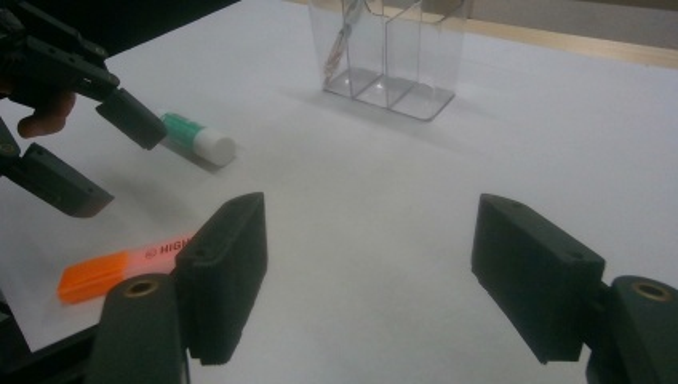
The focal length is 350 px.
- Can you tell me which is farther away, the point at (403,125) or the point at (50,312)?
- the point at (403,125)
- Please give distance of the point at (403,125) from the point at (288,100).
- approximately 12.7cm
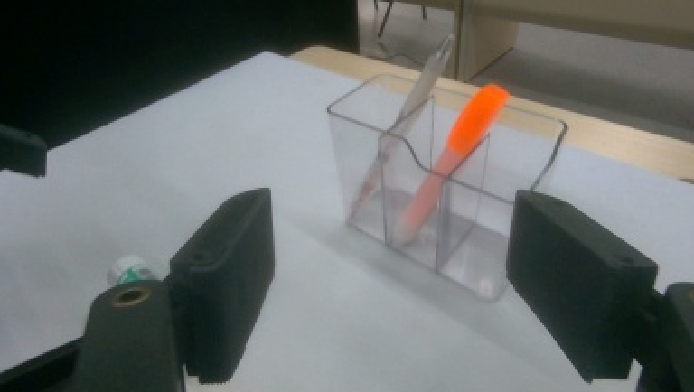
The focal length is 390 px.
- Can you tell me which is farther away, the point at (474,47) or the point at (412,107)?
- the point at (474,47)
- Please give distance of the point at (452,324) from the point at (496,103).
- approximately 13.3cm
